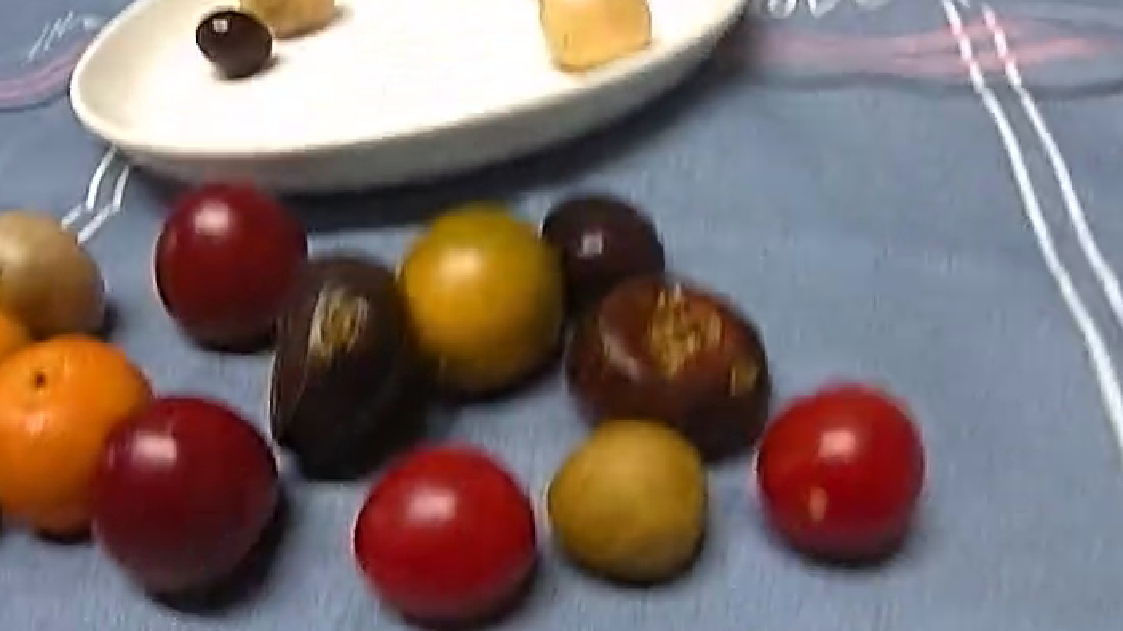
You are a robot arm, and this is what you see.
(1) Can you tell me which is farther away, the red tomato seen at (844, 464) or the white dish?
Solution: the white dish
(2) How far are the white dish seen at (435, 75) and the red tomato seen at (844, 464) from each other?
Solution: about 23.3 centimeters
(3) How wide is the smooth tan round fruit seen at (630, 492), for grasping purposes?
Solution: about 2.8 centimeters
